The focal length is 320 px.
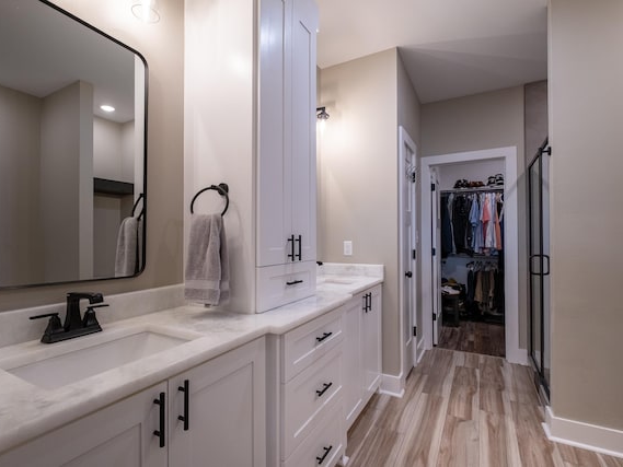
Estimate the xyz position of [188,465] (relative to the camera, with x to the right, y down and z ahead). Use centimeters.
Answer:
(-34, 64, 87)

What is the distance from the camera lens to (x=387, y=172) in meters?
2.57

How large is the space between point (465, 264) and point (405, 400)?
10.8 feet

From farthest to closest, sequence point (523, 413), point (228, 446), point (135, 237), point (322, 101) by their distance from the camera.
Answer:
point (322, 101)
point (523, 413)
point (135, 237)
point (228, 446)

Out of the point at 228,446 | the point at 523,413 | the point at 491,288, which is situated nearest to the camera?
the point at 228,446

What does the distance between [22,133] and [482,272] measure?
5.18 m

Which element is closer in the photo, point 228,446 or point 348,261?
point 228,446

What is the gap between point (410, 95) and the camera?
10.2 feet

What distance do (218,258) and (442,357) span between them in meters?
2.96

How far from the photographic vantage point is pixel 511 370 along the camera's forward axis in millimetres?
3023

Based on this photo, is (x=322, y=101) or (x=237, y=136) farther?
(x=322, y=101)

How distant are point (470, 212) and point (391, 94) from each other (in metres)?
2.80

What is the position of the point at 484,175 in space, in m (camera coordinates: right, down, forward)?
(2.66, -0.89, 4.93)

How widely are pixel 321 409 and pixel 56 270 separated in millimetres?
1216

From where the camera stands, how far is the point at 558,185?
199 centimetres

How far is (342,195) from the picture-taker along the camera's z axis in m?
2.76

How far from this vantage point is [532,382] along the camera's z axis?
2778mm

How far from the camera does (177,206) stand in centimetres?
153

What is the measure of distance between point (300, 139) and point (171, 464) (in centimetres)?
146

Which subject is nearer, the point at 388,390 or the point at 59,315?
the point at 59,315

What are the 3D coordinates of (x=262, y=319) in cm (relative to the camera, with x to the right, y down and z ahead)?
(-20, 34, 126)

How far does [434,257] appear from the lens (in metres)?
3.72

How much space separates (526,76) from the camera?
304 cm
